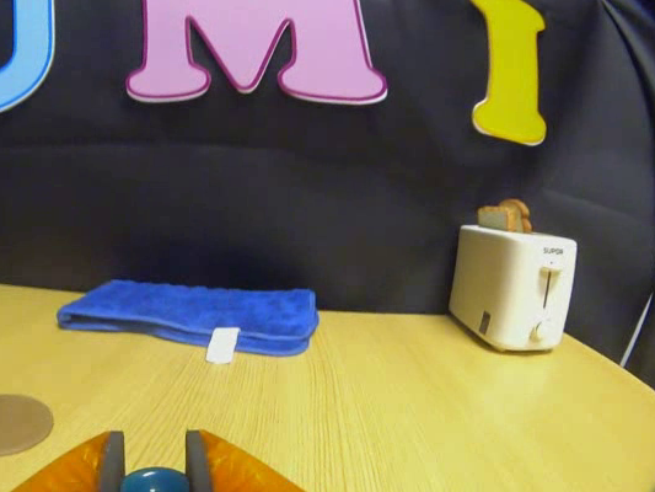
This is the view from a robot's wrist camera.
Depth comparison between the surface at 69,420 and the counter at 408,428: which is farther?
Answer:
the counter at 408,428
Depth comparison between the surface at 137,372 and the surface at 295,257: which is farther?
Answer:
the surface at 295,257
Depth comparison between the surface at 275,295 and the surface at 355,359: which is farther?
Answer:
the surface at 275,295
Depth comparison between the surface at 124,151 and the surface at 224,407: which is farther?
Answer:
the surface at 124,151
how far the surface at 137,372 from the counter at 408,428
Answer:
28.4cm
Can you estimate how far the surface at 275,295 is from the surface at 355,359?
Answer:
21.5cm
